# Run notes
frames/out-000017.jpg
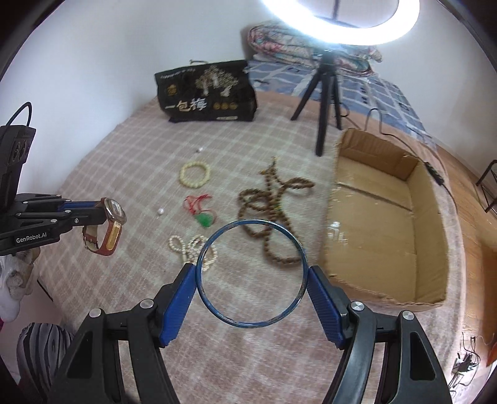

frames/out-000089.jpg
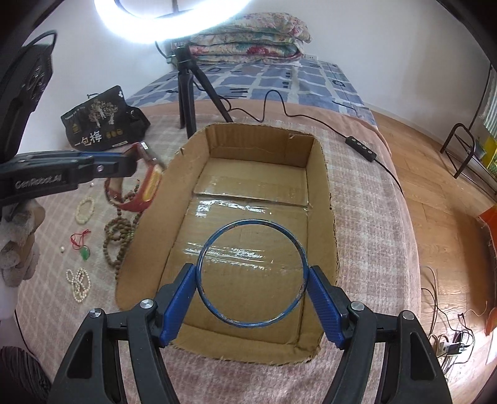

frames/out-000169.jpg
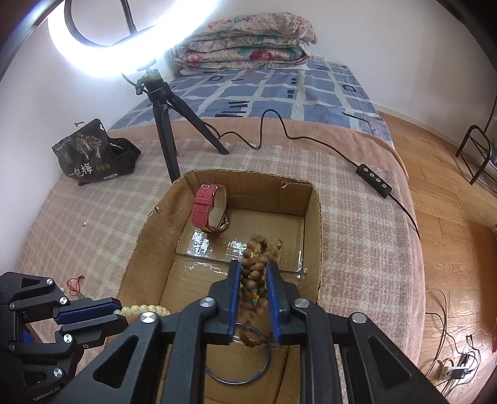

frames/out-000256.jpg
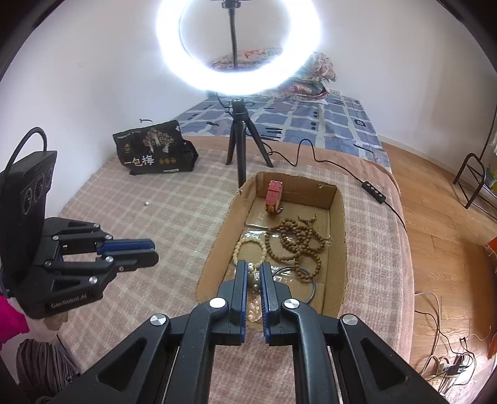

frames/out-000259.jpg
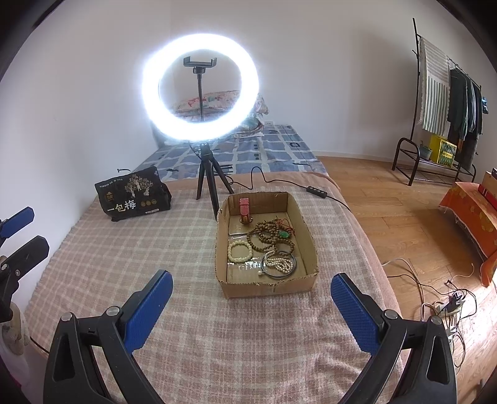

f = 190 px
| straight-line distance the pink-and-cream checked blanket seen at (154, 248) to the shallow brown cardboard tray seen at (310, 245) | 14in |
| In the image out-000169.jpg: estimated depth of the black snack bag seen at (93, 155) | 11in |
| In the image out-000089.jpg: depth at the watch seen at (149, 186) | 5in |
